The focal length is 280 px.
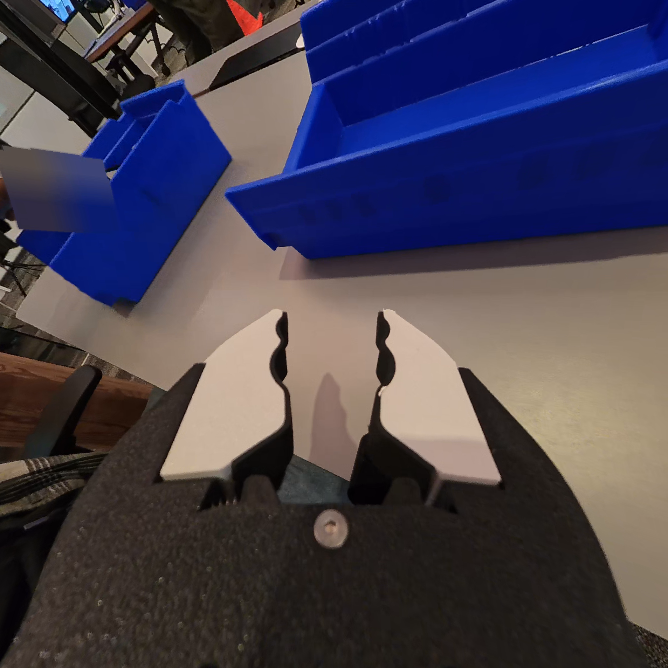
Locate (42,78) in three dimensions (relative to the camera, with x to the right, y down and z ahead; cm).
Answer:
(-193.4, -169.8, 187.7)

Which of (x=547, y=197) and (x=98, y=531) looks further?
(x=547, y=197)

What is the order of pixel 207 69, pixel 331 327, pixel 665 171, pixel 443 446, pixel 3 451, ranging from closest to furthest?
pixel 443 446 → pixel 665 171 → pixel 331 327 → pixel 207 69 → pixel 3 451

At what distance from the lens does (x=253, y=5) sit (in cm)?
214.7

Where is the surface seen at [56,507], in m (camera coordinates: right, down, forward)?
(-0.291, 0.182, 0.296)

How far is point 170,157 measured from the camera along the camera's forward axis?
14.39 inches

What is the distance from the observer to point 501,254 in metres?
0.200

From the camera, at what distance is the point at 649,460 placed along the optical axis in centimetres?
13.2

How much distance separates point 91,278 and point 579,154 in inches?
17.87

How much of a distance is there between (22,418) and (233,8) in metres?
3.594

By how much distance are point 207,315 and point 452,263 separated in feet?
0.846

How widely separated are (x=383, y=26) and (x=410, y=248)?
0.688ft

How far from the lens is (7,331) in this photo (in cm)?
173.8

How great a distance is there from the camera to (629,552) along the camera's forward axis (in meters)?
0.124

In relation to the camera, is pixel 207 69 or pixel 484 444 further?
pixel 207 69

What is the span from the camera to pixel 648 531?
0.124 m

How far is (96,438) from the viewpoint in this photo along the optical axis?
79.7 cm

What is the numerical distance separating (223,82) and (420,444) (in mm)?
810

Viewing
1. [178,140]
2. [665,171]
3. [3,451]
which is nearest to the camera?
[665,171]

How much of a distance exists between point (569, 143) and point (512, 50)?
209 mm

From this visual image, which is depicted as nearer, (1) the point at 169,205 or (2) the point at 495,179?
(2) the point at 495,179

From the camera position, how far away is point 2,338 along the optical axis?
1.729 meters

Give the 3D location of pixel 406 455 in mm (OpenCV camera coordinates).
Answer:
(17, 28, 66)
